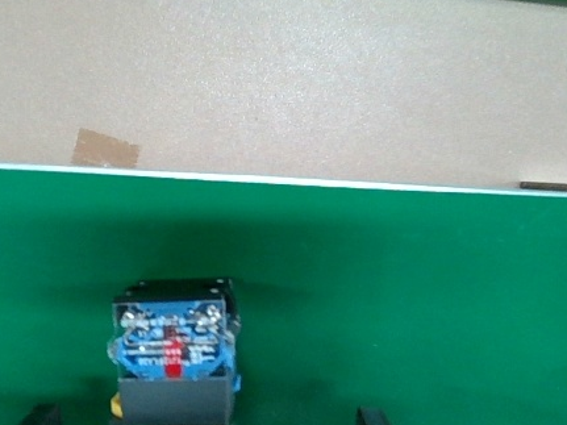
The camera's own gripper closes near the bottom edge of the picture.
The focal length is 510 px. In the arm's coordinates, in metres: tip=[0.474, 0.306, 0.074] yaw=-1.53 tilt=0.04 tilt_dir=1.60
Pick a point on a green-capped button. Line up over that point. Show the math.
Green-capped button: pixel (172, 366)
Spot straight below the gripper: (213, 421)
Gap right in the picture ≈ -0.008 m
Gap up in the picture ≈ 0.027 m
Picture right, in the arm's axes = (cos(yaw), sin(yaw)) = (cos(-1.53), sin(-1.53)) = (0.041, -0.999)
Picture up, in the arm's axes = (-sin(yaw), cos(yaw)) = (0.999, 0.041)
Move = gap right * picture right + gap up * picture up = -0.008 * (0.041, -0.999) + 0.027 * (0.999, 0.041) = (0.027, 0.009) m
New position = tip + move = (0.474, 0.306) + (0.027, 0.009) = (0.501, 0.315) m
Distance to move = sqrt(0.027^2 + 0.009^2) = 0.028 m
Lined up to begin with (within 0.02 m)? 0.028 >= 0.02, so no
